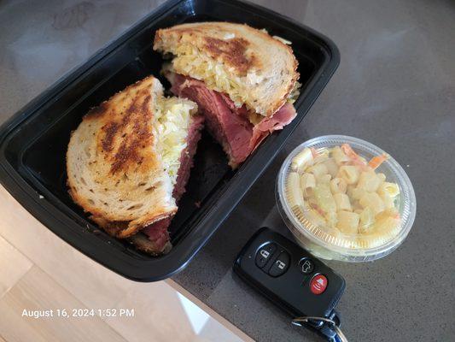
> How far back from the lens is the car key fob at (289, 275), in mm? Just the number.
325
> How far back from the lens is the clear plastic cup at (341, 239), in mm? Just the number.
322
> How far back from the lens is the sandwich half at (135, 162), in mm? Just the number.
354
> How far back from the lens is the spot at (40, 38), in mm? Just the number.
478
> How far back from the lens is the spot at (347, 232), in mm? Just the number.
325
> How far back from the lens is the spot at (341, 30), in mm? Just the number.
485
